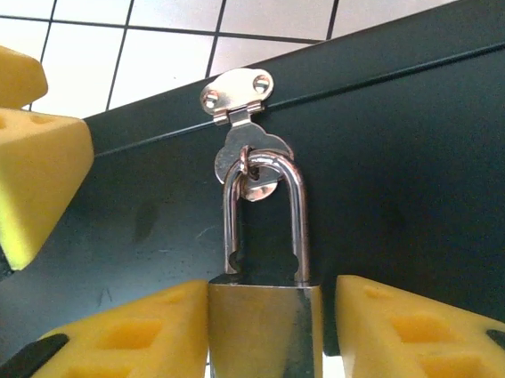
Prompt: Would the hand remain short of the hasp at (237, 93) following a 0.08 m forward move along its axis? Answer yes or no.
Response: No

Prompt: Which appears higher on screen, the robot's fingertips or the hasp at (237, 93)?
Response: The hasp at (237, 93) is higher in the photo.

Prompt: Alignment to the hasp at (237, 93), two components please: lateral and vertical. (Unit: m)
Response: You'd go 0.010 m to the left and 0.046 m up.

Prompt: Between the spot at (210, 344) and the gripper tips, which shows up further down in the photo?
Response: The spot at (210, 344) is further down in the photo.

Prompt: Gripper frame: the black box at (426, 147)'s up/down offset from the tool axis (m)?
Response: Go 0.038 m up.

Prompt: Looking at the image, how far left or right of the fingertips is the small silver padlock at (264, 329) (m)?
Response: About 0.002 m to the left.

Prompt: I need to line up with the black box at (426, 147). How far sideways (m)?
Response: Approximately 0.038 m to the right.

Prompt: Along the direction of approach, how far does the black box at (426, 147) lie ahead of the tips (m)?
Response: That'd be 0.013 m.

